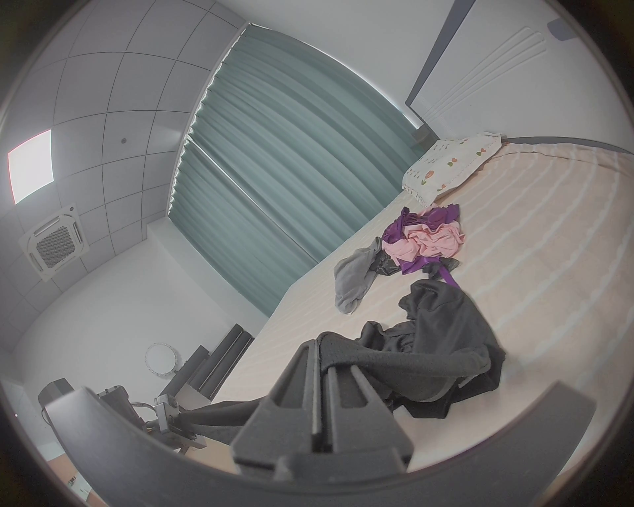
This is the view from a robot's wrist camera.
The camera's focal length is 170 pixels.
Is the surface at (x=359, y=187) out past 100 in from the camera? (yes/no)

No.

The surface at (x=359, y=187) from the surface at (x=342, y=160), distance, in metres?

About 0.305 m.

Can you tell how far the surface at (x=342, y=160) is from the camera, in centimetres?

About 147.3 cm.

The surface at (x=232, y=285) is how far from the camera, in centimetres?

About 286.7 cm.

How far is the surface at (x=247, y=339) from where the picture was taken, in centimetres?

About 251.2 cm.

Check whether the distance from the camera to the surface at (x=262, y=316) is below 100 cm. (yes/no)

No.

